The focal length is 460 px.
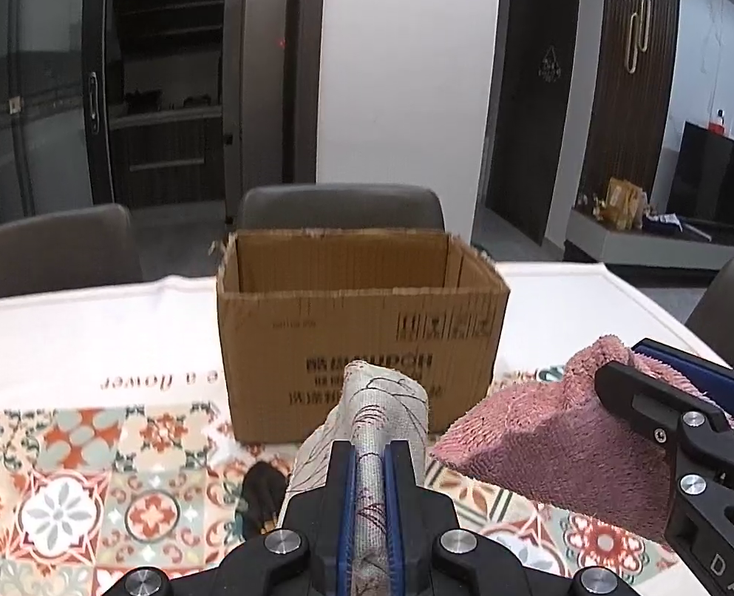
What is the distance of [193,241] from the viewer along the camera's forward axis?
2.70 m

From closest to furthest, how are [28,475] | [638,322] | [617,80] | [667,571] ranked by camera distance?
[667,571], [28,475], [638,322], [617,80]

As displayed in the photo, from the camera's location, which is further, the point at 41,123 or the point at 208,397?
the point at 41,123

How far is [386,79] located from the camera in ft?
4.45

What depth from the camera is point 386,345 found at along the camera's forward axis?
0.35 meters

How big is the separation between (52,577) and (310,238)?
394mm

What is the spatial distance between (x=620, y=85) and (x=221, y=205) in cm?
291.6

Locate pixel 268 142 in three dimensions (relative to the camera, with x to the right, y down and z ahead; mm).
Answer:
(-353, -568, 1558)

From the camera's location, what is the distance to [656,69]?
2198 millimetres

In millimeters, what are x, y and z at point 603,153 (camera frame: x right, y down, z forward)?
(1453, -924, 2450)

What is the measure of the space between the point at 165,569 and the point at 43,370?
335mm

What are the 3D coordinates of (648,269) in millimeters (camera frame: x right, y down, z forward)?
(1777, -216, 2483)

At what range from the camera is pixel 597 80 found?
2.24m

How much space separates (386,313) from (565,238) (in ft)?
8.89

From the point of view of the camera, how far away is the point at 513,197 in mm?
3363

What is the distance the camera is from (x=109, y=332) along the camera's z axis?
0.54 m

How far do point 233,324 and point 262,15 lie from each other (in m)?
1.46

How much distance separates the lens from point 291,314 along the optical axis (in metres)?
0.33

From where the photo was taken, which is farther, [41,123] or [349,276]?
[41,123]

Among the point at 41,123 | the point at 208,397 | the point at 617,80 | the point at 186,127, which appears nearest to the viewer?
the point at 208,397

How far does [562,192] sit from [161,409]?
2.88 m

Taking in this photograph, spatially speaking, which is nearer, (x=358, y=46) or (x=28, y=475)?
(x=28, y=475)

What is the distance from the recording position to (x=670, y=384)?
119 millimetres
